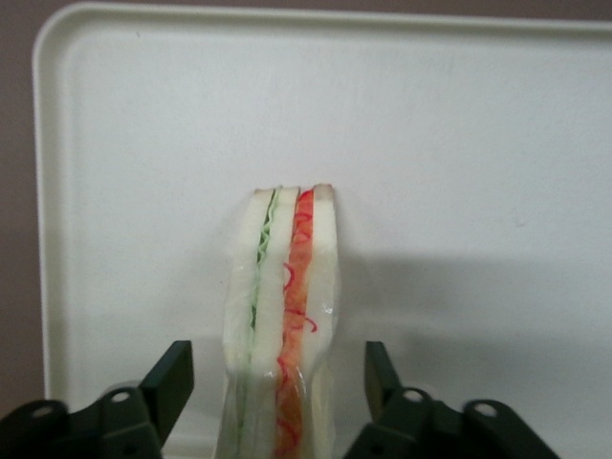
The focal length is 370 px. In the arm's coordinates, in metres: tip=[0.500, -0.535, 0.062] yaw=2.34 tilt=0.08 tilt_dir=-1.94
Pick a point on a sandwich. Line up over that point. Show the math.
Sandwich: at (282, 325)
Where the gripper would land: (281, 353)
Gap right in the picture ≈ 0.002 m
Gap up in the picture ≈ 0.015 m
Picture right, in the arm's axes = (cos(yaw), sin(yaw)) = (cos(2.34), sin(2.34)) = (-0.696, 0.718)
Picture up, in the arm's axes = (-sin(yaw), cos(yaw)) = (-0.718, -0.696)
Move = gap right × picture right + gap up × picture up = 0.002 × (-0.696, 0.718) + 0.015 × (-0.718, -0.696) = (-0.012, -0.009) m
Target = tip + move = (0.500, -0.535) + (-0.012, -0.009) = (0.488, -0.544) m
Distance to move = √((-0.012)² + (-0.009)²) = 0.015 m
Lined up before the move (within 0.02 m)? 0.015 < 0.02, so yes
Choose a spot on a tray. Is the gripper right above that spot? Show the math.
Tray: at (459, 143)
Where the gripper would land: (281, 353)
Gap right in the picture ≈ 0.097 m
Gap up in the picture ≈ 0.098 m
Picture right, in the arm's axes = (cos(yaw), sin(yaw)) = (cos(2.34), sin(2.34)) = (-0.696, 0.718)
Picture up, in the arm's axes = (-sin(yaw), cos(yaw)) = (-0.718, -0.696)
Move = gap right × picture right + gap up × picture up = 0.097 × (-0.696, 0.718) + 0.098 × (-0.718, -0.696) = (-0.138, 0.001) m
Target = tip + move = (0.500, -0.535) + (-0.138, 0.001) = (0.362, -0.534) m
Distance to move = √((-0.138)² + 0.001²) = 0.138 m
Lined up (within 0.02 m)? 0.138 ≥ 0.02, so no
